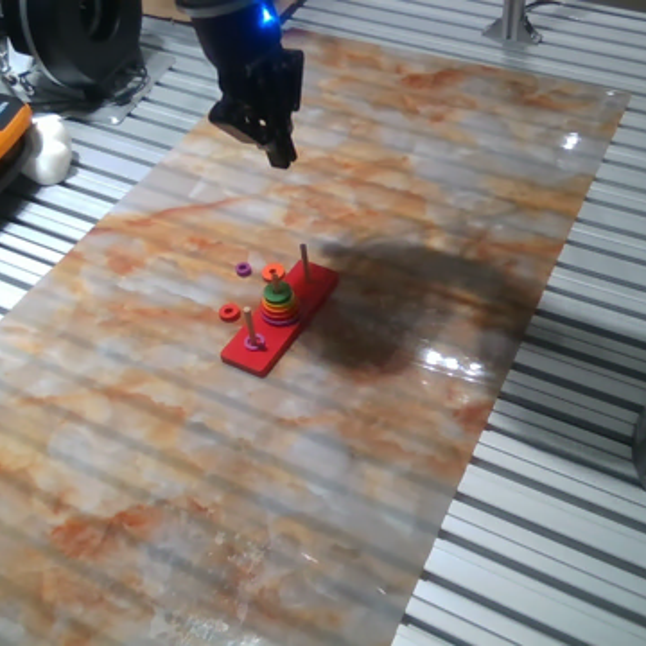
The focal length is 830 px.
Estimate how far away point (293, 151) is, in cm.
83.2
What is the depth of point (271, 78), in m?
0.773
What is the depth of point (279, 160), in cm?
81.8
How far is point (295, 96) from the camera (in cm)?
81.0
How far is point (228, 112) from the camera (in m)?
0.737
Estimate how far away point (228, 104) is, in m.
0.742
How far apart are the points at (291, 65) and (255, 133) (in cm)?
8.7
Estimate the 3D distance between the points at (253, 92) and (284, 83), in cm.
3.9
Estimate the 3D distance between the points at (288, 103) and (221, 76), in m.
0.082
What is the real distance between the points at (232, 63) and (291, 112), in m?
0.098
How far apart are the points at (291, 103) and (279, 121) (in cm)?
2.2
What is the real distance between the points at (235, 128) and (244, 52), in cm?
6.7
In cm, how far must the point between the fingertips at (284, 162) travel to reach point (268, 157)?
3.0
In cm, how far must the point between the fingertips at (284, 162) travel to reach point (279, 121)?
4.3
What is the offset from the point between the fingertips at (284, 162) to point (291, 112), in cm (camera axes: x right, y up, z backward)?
1.1, 4.4, 2.9
